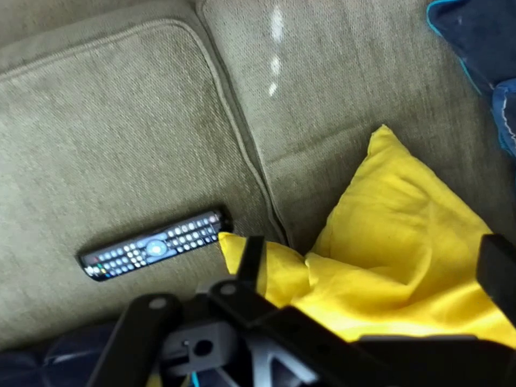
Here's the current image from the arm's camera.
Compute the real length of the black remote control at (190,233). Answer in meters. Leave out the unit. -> 0.212
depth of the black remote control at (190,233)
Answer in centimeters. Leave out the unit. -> 53.9
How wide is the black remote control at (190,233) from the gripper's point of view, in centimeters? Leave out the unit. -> 4.4
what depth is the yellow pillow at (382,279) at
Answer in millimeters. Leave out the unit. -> 399
